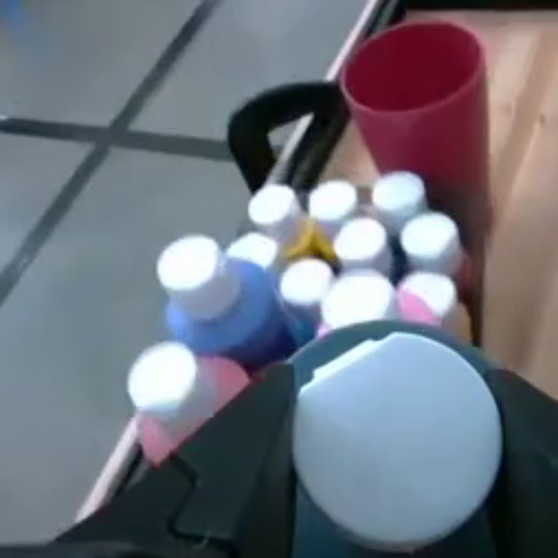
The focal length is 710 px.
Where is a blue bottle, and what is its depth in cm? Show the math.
Position in the image: (222, 315)
Edges: (195, 236), (242, 366)
Size in pixels = √((242 − 195)² + (366 − 236)²) = 138 px
True size ≈ 5.6 cm
Distance = focal length × true size / size in pixels = 710 × 5.6 / 138 = 28.8 cm
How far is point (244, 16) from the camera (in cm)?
233.2
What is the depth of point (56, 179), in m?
2.104
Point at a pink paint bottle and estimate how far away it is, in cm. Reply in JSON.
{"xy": [183, 385], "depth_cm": 25.3}
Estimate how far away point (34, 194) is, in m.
2.094
